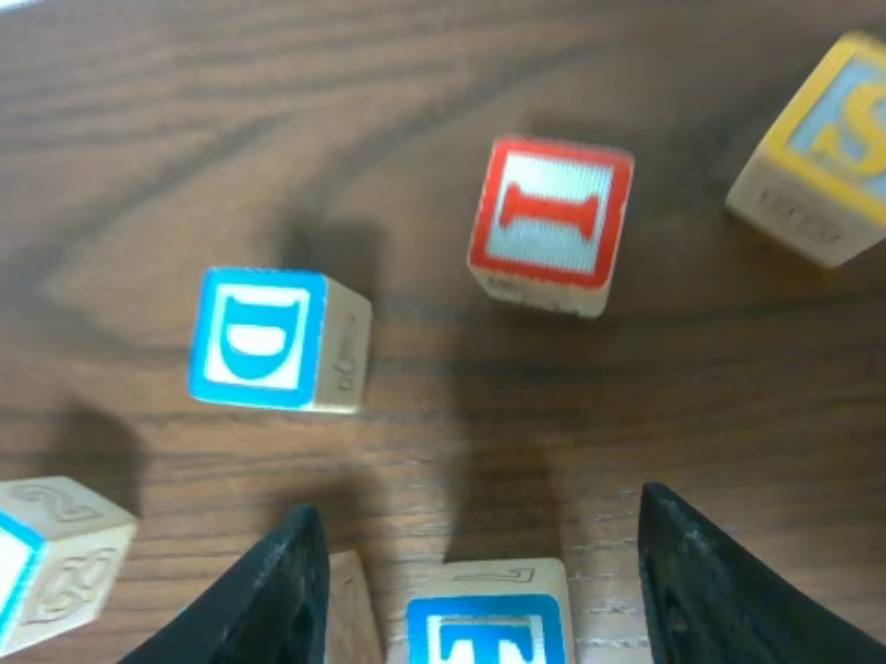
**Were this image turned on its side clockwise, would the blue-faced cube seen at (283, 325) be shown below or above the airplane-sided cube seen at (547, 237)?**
Above

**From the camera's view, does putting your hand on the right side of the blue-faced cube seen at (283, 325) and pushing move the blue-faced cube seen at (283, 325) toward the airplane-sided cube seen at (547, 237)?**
No

